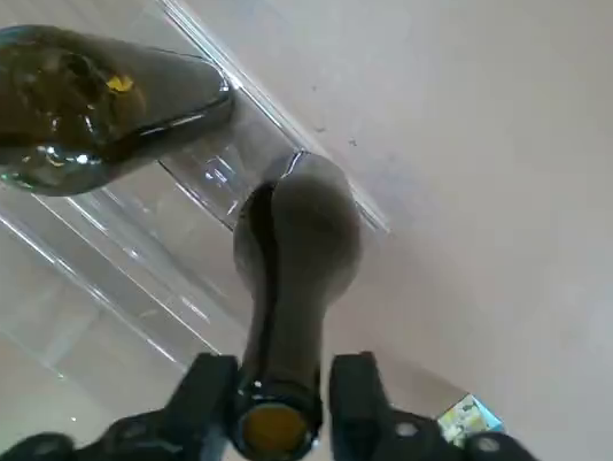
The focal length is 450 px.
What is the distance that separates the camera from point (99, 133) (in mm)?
185

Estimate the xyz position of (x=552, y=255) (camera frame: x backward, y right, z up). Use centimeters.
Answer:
(-44.9, 25.3, -2.6)

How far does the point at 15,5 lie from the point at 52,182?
1.035ft

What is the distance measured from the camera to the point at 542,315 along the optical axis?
469 mm

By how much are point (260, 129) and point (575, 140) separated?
0.30 m

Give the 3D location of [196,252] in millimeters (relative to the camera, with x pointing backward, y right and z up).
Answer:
(-459, -112, -22)

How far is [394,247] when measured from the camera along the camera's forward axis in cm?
45.2

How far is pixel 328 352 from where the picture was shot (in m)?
0.49

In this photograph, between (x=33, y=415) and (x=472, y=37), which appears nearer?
(x=472, y=37)

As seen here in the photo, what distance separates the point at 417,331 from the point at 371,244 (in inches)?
4.46

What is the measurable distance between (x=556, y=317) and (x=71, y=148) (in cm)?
48.2

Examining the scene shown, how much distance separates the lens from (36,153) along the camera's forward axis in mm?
170

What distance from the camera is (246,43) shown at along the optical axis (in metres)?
0.40

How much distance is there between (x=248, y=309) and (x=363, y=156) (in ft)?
0.66

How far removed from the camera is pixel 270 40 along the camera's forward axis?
398 millimetres

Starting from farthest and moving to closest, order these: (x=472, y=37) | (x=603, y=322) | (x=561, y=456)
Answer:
1. (x=561, y=456)
2. (x=603, y=322)
3. (x=472, y=37)

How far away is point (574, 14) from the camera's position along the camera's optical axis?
0.38 metres

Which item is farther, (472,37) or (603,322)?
(603,322)

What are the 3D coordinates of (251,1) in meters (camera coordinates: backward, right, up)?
(-0.389, -0.048, 0.200)

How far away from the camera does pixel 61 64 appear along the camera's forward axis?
0.18 meters

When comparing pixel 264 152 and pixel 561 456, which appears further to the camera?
pixel 561 456

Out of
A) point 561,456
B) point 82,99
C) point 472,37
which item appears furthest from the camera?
point 561,456

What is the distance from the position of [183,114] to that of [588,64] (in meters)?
0.36
